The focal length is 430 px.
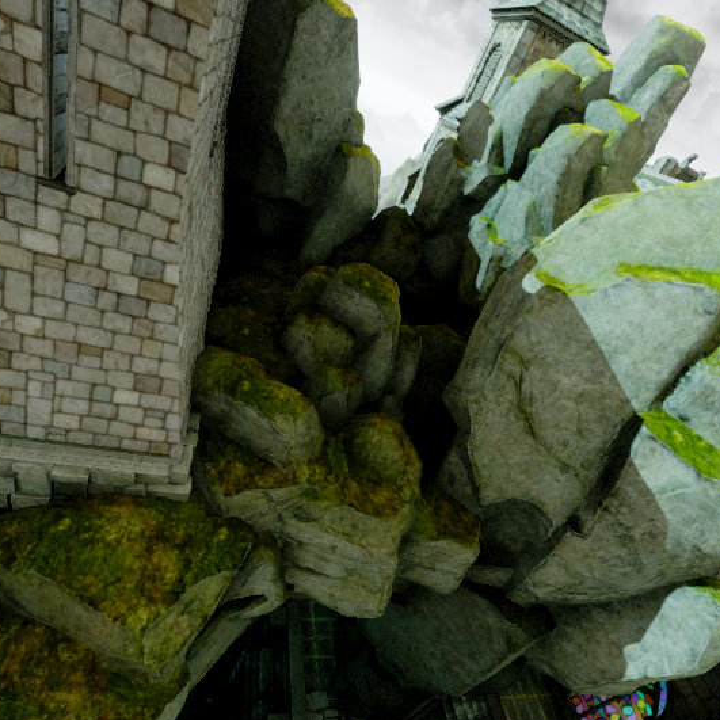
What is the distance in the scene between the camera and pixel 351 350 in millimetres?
12154

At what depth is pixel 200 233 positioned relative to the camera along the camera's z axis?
9635mm

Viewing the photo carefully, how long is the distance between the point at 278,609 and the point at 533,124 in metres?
24.3

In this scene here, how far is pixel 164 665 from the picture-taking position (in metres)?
6.99

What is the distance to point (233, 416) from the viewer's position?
9.80 m

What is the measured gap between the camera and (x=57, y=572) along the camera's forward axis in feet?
23.0

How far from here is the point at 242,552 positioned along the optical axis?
8488mm

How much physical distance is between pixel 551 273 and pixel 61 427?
1101 centimetres

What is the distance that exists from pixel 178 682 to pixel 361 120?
17.3 meters

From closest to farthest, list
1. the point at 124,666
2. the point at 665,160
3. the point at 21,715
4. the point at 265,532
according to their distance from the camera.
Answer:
the point at 21,715, the point at 124,666, the point at 265,532, the point at 665,160

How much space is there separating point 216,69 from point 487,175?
12154 mm

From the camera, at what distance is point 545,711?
52.5ft

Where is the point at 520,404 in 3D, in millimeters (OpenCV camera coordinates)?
(3879, 1105, 10681)

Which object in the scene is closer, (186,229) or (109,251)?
(109,251)

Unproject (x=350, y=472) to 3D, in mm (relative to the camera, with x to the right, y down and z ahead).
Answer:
(-260, 2819, 10759)

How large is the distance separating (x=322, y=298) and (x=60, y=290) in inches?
268

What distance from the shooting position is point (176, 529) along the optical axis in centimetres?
841

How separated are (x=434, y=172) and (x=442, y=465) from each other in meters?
12.2

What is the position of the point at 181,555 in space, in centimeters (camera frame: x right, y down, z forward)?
(-339, 369, 802)

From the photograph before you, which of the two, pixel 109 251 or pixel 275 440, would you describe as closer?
pixel 109 251

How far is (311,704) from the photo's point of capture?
19.5 m

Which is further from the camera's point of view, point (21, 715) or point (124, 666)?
point (124, 666)

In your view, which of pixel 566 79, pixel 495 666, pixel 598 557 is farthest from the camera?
pixel 566 79
